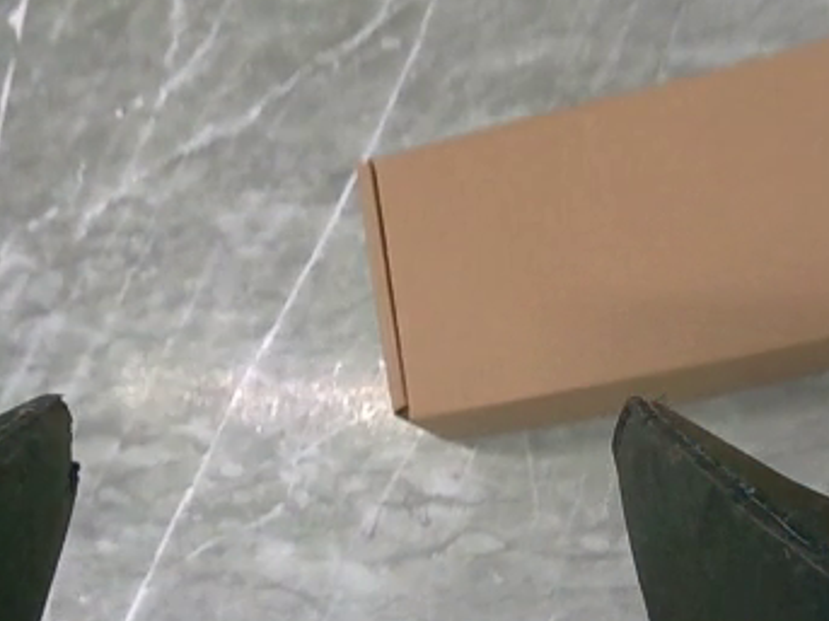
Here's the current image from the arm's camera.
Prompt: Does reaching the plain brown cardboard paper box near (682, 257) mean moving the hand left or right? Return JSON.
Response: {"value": "right"}

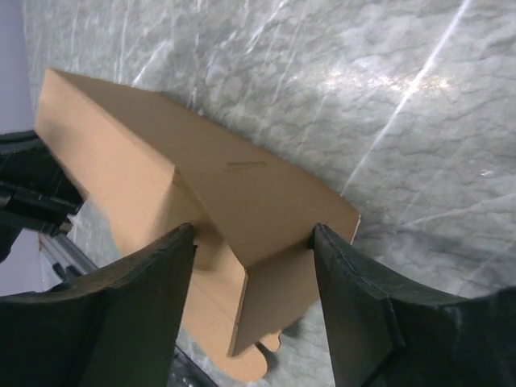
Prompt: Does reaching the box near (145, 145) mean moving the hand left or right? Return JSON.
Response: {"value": "left"}

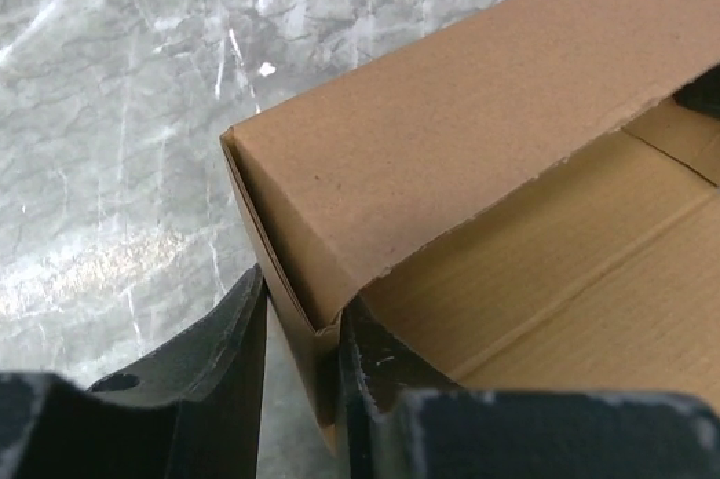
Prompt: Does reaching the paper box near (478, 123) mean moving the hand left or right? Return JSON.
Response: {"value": "right"}

